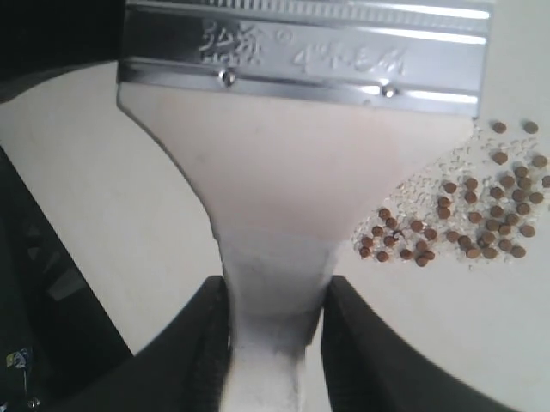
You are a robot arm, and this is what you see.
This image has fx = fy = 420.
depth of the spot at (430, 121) 9.0cm.
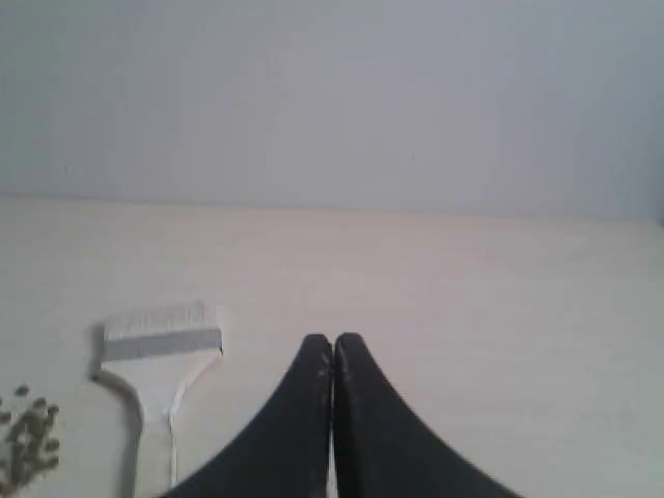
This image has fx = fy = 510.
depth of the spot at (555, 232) 65.4cm.
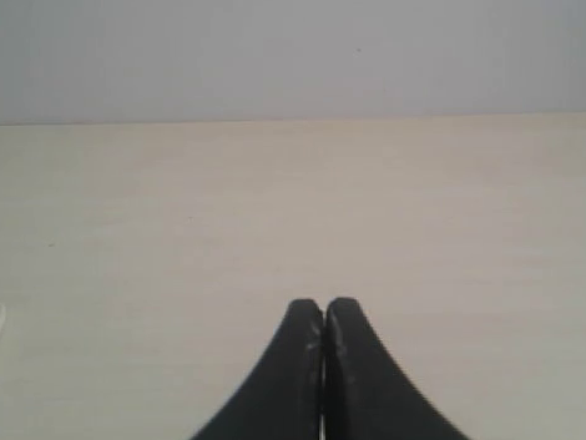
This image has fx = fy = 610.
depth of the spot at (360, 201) 54.1cm.
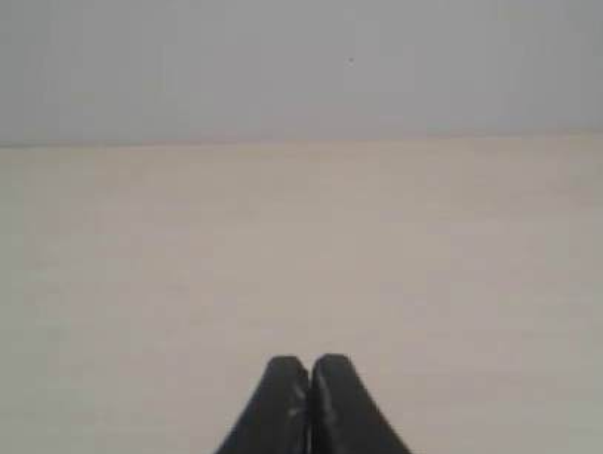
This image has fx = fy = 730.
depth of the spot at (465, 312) 46.8cm.
